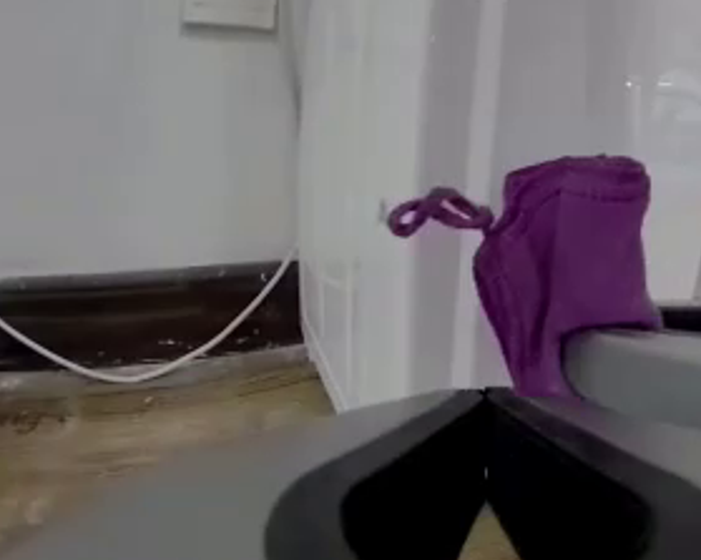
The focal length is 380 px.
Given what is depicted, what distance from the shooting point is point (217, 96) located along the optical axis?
1.166ft

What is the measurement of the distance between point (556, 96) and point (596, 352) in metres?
0.117

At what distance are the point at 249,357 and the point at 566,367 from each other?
37.1 cm

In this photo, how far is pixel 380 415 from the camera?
0.326ft

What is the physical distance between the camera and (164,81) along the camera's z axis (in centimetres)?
33.8

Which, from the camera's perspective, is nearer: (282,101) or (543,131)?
(543,131)

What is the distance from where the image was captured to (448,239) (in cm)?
15.2

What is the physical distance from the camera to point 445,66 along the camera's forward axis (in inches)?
4.96

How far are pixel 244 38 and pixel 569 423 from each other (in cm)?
40.6

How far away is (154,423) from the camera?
1.137ft

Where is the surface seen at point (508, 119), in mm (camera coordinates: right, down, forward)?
(64, -67, 139)

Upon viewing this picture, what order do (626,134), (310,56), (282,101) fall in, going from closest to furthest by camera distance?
(626,134) < (310,56) < (282,101)

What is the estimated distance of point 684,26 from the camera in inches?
5.75

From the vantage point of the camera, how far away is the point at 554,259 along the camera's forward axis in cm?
10.4

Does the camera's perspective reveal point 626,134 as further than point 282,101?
No

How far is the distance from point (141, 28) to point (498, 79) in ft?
1.167

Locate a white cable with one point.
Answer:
[121, 377]

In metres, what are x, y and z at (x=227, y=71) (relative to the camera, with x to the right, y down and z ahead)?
(-0.132, -0.195, 0.348)
